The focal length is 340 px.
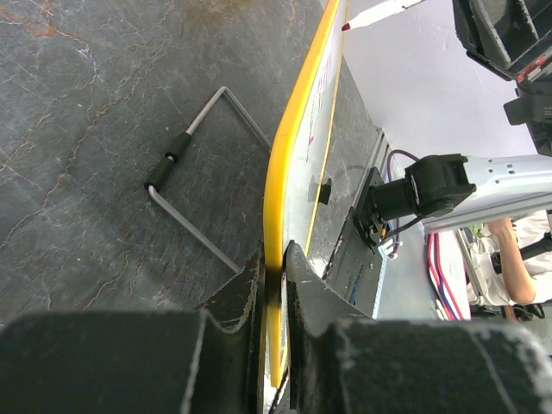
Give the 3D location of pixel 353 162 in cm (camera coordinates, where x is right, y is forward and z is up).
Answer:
(12.4, 58.3, 7.8)

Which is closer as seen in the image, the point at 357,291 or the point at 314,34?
the point at 357,291

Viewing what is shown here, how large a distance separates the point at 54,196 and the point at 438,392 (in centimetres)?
19.8

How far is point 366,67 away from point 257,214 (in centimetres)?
57.8

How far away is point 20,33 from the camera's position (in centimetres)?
18.3

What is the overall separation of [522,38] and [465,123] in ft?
1.894

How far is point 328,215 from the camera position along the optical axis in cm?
44.1

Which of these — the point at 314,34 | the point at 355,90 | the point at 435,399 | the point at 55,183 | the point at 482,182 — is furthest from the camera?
the point at 355,90

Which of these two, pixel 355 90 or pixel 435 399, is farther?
pixel 355 90

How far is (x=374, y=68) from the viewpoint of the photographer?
29.30 inches

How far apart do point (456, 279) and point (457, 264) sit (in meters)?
0.084

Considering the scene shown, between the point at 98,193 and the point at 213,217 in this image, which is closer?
the point at 98,193

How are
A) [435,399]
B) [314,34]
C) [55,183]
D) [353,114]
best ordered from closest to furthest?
[435,399], [55,183], [314,34], [353,114]

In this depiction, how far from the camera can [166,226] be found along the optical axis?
22.8 cm

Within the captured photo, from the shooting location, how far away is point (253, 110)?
0.360 meters

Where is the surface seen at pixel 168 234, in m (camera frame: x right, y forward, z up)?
(-0.076, 0.227, -0.018)

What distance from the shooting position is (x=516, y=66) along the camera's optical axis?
235 mm

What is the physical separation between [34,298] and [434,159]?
49.7 cm

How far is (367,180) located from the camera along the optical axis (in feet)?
1.978

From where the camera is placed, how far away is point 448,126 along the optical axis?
76.1 centimetres

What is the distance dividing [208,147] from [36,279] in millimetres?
161

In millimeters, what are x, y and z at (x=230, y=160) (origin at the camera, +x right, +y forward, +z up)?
(-46, 305, 42)

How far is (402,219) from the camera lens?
704 millimetres
